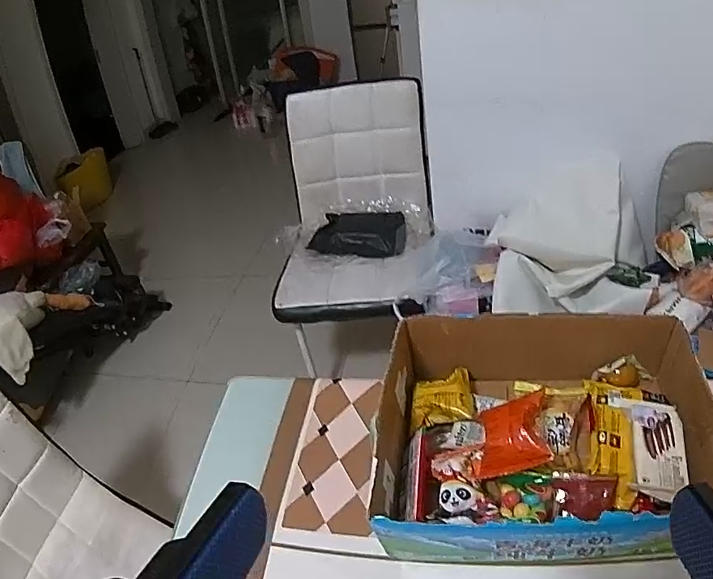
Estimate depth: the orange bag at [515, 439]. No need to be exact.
18 in

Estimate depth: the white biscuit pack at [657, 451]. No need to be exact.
16 in

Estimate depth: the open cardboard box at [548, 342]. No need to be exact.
20 in

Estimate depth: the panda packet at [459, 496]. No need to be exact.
17 in

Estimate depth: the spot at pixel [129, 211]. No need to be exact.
103 in

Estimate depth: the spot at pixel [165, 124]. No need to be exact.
138 in

